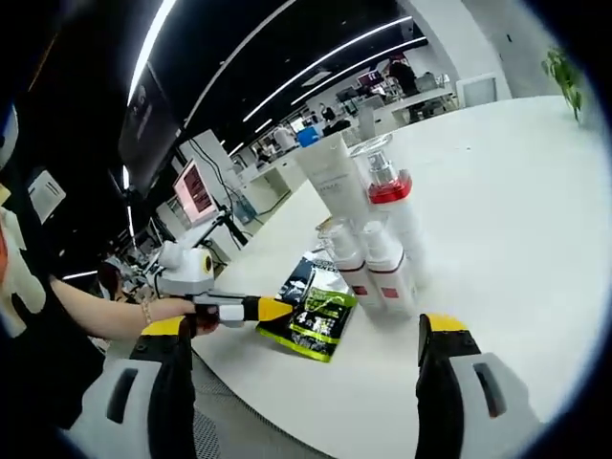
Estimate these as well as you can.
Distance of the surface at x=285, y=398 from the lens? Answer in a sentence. That's 170 millimeters.
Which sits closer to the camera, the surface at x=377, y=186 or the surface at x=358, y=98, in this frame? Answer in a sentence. The surface at x=377, y=186 is closest.
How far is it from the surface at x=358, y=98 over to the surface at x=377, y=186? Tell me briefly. Roughly 5441 millimeters.
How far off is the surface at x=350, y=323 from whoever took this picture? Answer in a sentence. The depth is 220 millimeters.
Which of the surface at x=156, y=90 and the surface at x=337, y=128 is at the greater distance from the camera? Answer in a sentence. The surface at x=337, y=128 sits farther back.
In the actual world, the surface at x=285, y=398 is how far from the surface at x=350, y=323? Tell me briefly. Estimated: 121 millimeters.
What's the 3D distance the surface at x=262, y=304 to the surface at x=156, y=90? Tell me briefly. Best guess: 706 millimeters.
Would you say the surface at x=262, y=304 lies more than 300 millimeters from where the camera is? no
